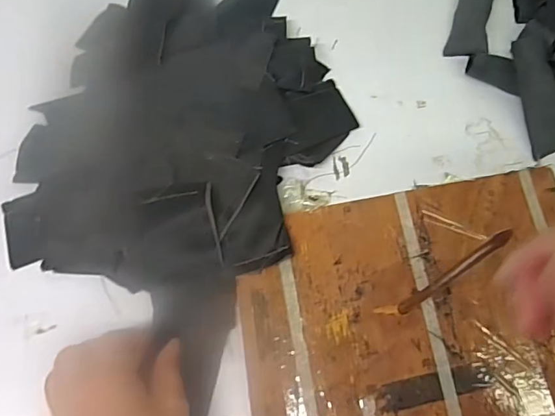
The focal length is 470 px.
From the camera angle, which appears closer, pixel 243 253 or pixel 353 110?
pixel 243 253

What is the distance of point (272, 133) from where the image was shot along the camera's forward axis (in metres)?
0.390

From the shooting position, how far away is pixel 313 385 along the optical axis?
0.352 m

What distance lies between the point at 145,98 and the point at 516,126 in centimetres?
32.3

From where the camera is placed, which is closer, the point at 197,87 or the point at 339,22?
the point at 197,87

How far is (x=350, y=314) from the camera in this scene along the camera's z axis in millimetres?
360

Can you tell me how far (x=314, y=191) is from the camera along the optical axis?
39.9 cm

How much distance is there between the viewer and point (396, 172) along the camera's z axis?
399mm

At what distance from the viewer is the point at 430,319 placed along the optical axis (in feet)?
1.161

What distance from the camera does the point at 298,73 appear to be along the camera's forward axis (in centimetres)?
40.4

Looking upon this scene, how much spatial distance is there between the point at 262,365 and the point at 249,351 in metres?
0.014

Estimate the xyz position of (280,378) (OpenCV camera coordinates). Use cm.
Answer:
(0.5, 11.7, 35.4)

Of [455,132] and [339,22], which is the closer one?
[455,132]

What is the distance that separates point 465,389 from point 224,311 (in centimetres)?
18.2

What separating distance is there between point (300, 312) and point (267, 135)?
0.140 m

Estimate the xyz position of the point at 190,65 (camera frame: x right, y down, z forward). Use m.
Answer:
(-0.072, -0.121, 0.403)

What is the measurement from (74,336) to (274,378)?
0.152m

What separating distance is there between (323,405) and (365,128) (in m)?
0.220

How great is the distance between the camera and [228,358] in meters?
0.370

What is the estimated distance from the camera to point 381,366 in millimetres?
349

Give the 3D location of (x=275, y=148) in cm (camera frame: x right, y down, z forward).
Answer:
(0.0, -5.0, 39.1)
